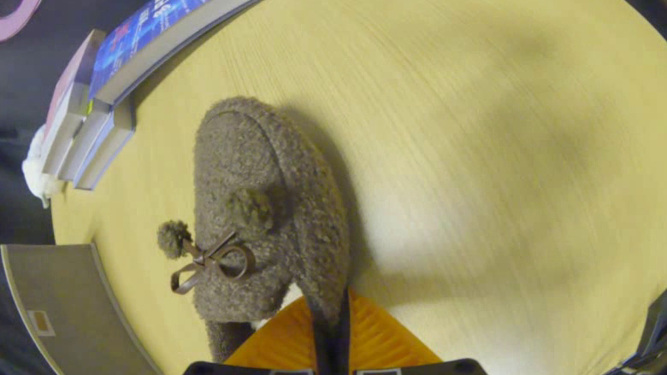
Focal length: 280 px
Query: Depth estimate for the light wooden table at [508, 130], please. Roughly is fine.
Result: 15 cm.
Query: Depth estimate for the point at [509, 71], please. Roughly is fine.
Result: 15 cm.
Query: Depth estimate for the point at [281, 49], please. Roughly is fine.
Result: 22 cm.
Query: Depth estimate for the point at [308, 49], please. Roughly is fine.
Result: 21 cm.
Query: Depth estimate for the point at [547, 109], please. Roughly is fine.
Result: 14 cm.
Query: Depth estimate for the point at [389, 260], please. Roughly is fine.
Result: 16 cm.
